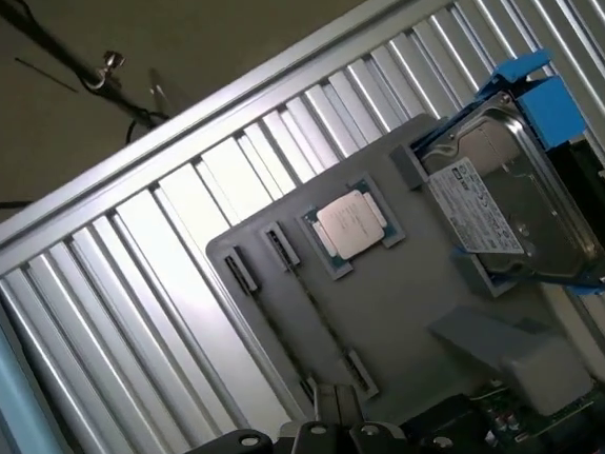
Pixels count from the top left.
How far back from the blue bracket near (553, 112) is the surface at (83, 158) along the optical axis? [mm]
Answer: 1039 mm
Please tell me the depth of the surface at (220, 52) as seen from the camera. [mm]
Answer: 1216 mm
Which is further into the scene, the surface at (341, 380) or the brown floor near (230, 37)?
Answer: The brown floor near (230, 37)
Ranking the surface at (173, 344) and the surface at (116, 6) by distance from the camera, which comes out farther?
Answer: The surface at (116, 6)
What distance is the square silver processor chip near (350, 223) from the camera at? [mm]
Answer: 309 mm
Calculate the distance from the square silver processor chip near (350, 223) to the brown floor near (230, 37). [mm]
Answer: 1092 mm
